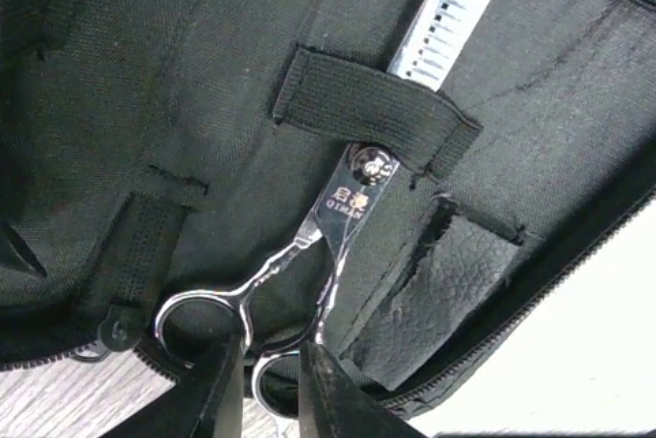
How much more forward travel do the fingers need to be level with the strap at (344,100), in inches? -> 0.8 in
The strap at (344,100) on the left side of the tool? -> no
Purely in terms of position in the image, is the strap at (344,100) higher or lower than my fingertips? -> higher
